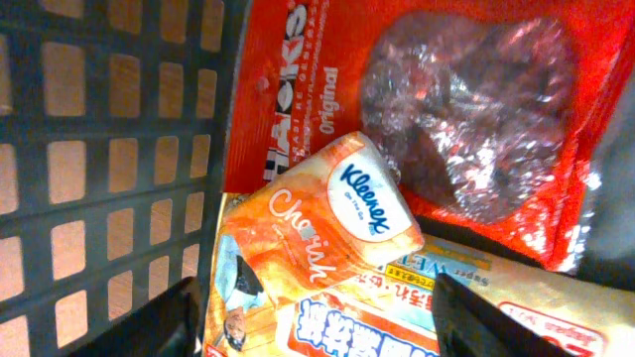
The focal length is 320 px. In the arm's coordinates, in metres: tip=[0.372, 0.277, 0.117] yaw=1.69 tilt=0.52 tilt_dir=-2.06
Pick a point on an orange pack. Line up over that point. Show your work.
Orange pack: pixel (324, 224)
Where the gripper would land: (360, 245)
Offset right in the picture ≈ -0.015 m
Offset up in the picture ≈ 0.008 m
Picture right, in the arm's axes = (cos(yaw), sin(yaw)) = (cos(1.69), sin(1.69)) = (-0.119, 0.993)
Picture up, in the arm's axes = (-sin(yaw), cos(yaw)) = (-0.993, -0.119)
Move = offset right × picture right + offset up × picture up = -0.015 × (-0.119, 0.993) + 0.008 × (-0.993, -0.119) = (-0.006, -0.016) m
New position = tip + move = (0.372, 0.277) + (-0.006, -0.016) = (0.366, 0.261) m
Distance to move = √((-0.006)² + (-0.016)²) = 0.017 m
Lined up to begin with (within 0.02 m)? 0.017 < 0.02, so yes
